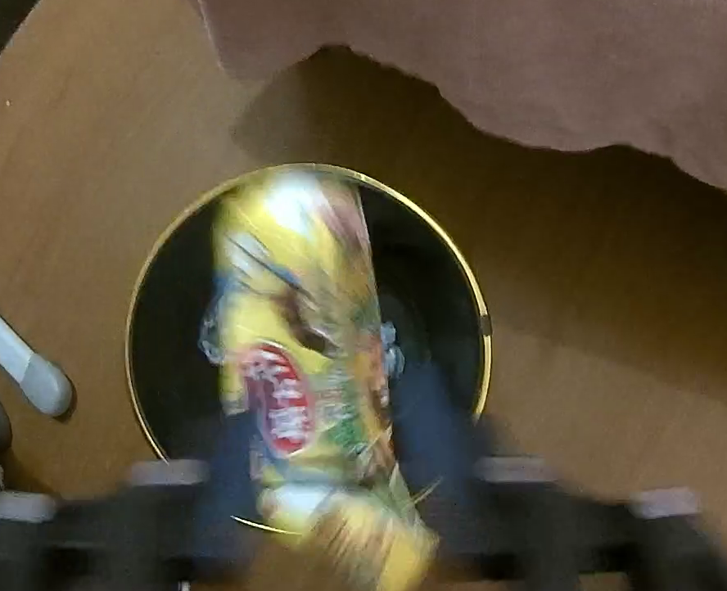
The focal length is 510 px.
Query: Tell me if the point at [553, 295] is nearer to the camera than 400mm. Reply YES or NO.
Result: NO
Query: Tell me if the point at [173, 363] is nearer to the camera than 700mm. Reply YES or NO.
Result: YES
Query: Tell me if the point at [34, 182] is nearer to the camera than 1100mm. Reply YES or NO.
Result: YES
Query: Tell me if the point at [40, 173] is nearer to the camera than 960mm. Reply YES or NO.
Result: YES
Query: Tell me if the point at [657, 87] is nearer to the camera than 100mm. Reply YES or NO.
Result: NO
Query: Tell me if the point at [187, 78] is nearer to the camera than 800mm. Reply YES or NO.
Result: YES
